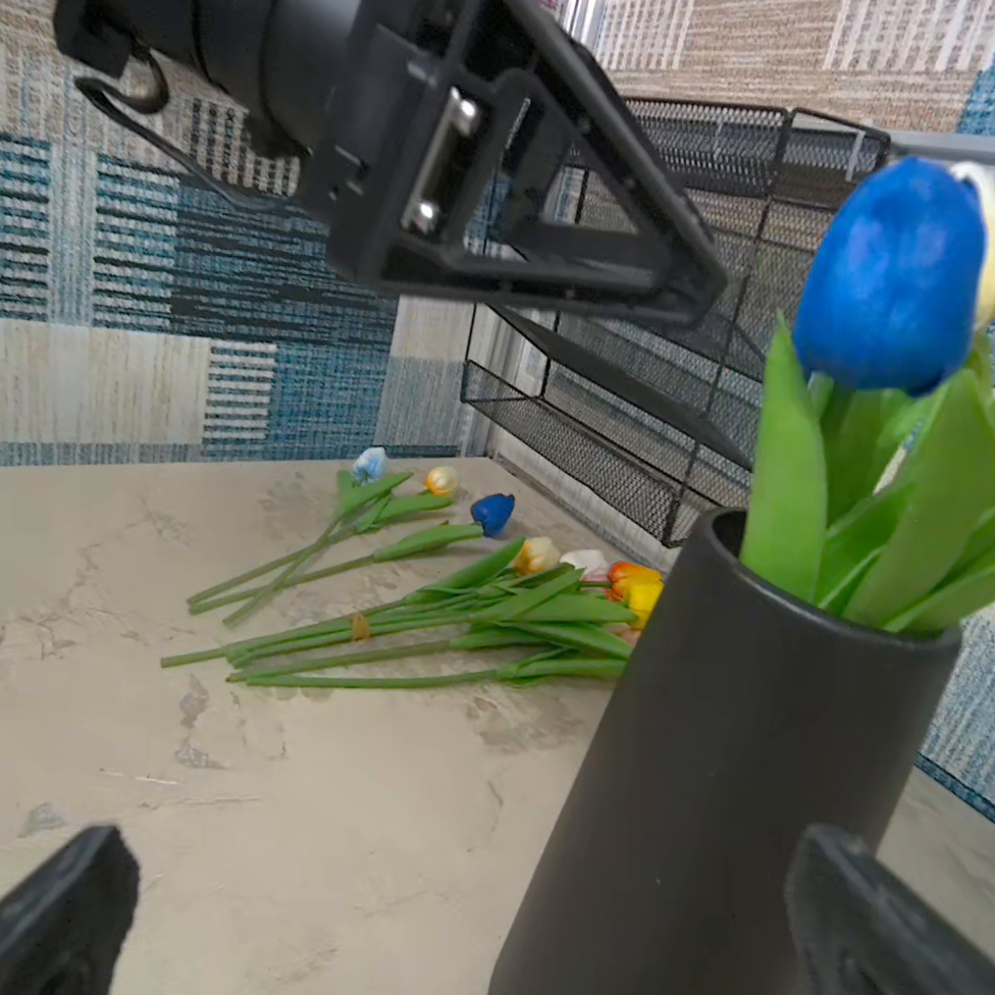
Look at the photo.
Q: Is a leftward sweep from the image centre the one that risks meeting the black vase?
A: No
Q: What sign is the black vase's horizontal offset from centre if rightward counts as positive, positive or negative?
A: Positive
